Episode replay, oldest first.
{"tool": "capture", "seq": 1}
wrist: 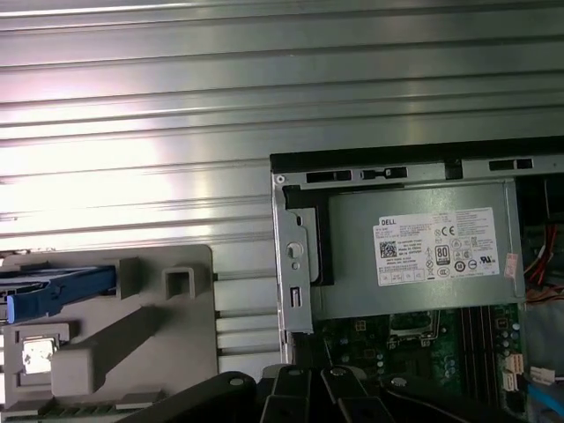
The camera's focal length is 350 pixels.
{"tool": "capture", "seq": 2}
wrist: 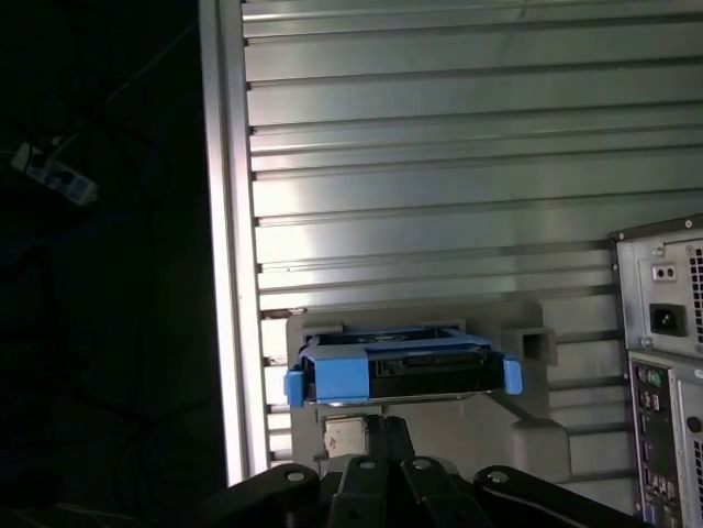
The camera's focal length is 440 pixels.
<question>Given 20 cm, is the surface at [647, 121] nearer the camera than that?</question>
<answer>no</answer>
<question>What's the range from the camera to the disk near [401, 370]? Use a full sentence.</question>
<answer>The distance from the camera to the disk near [401, 370] is 21.7 cm.</answer>
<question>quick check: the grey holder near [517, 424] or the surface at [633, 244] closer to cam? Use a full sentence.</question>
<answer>From the camera's viewpoint, the closer of the grey holder near [517, 424] and the surface at [633, 244] is the grey holder near [517, 424].</answer>
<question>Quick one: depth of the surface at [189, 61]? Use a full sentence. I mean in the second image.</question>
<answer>The distance between the lens and the surface at [189, 61] is 122.8 cm.</answer>
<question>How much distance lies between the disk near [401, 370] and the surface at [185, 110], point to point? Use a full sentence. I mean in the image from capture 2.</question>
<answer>Going straight from the disk near [401, 370] to the surface at [185, 110] covers 122.5 cm.</answer>
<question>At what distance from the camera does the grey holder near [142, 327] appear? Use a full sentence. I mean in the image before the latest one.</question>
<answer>The estimated depth of the grey holder near [142, 327] from the camera is 33.4 cm.</answer>
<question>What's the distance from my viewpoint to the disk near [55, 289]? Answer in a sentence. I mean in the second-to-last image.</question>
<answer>The camera's distance to the disk near [55, 289] comes out to 24.0 cm.</answer>
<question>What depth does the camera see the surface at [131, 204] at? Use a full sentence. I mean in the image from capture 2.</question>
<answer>The distance between the lens and the surface at [131, 204] is 120.1 cm.</answer>
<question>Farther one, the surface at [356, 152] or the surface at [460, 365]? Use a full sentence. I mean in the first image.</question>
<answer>Of the surface at [356, 152] and the surface at [460, 365], the camera is farther from the surface at [460, 365].</answer>
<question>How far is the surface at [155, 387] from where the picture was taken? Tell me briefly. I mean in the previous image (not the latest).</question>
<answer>The camera depth at the surface at [155, 387] is 36.0 cm.</answer>
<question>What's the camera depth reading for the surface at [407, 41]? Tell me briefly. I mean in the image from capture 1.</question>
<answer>The surface at [407, 41] sits 38.8 cm from the camera.</answer>
